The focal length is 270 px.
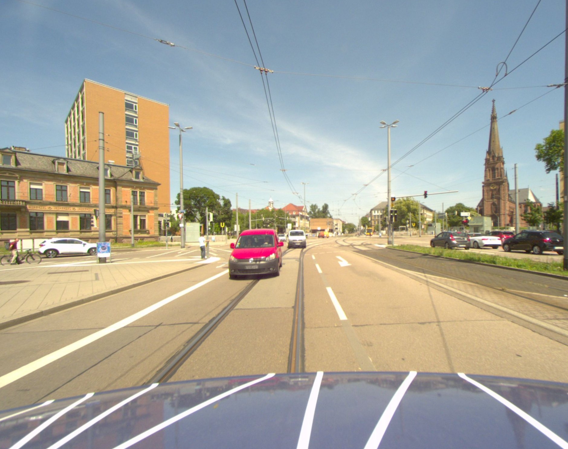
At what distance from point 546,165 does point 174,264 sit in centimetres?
5068

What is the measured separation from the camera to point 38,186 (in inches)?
1756

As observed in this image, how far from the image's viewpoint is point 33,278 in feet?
39.7

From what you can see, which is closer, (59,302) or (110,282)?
(59,302)

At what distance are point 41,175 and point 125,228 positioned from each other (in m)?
12.3

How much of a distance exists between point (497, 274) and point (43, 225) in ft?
180

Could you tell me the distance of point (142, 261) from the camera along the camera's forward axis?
19.8m

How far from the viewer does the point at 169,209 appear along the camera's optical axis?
82.1 metres

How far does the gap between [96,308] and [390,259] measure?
13.3m

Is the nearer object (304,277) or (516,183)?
(304,277)

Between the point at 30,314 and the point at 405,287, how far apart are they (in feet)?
29.6

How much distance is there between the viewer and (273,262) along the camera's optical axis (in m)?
9.79

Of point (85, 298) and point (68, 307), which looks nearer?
point (68, 307)

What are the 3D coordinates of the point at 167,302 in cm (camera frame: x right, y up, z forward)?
(-296, -205, 764)

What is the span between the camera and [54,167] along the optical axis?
4640cm

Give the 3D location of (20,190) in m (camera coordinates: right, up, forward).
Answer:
(-35.31, 4.47, 43.34)

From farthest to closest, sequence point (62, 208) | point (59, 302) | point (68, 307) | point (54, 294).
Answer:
point (62, 208) → point (54, 294) → point (59, 302) → point (68, 307)

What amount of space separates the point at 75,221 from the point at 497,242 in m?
55.2

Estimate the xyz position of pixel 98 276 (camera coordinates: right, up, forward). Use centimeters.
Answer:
(-744, -215, 1239)

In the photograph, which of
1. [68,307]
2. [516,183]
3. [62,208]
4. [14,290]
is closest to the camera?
[68,307]

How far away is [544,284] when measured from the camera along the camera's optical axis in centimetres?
688

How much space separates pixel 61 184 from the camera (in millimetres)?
45962

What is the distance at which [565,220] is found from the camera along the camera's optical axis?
757 centimetres
